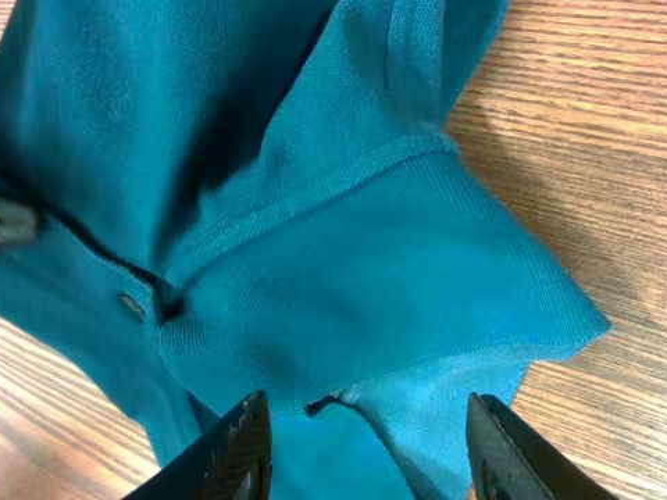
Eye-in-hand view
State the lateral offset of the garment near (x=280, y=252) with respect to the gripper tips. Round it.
4 cm to the left, roughly.

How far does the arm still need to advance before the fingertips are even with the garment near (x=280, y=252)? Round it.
8 cm from the fingertips.

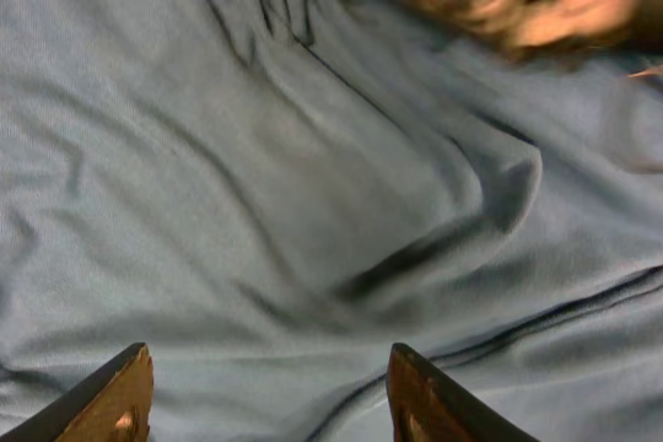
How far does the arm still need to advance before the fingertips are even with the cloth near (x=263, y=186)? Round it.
14 cm from the fingertips.

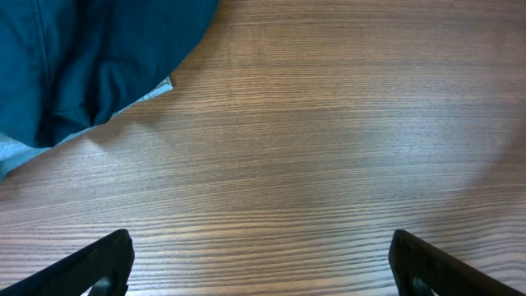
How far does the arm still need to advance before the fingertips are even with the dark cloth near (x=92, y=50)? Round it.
15 cm from the fingertips.

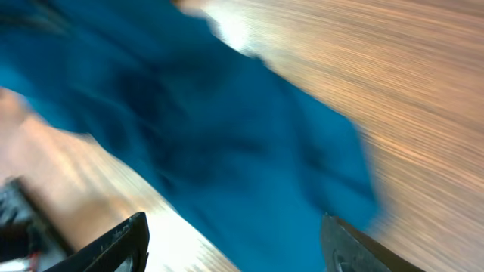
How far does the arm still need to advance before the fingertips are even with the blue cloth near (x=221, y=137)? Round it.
22 cm from the fingertips.

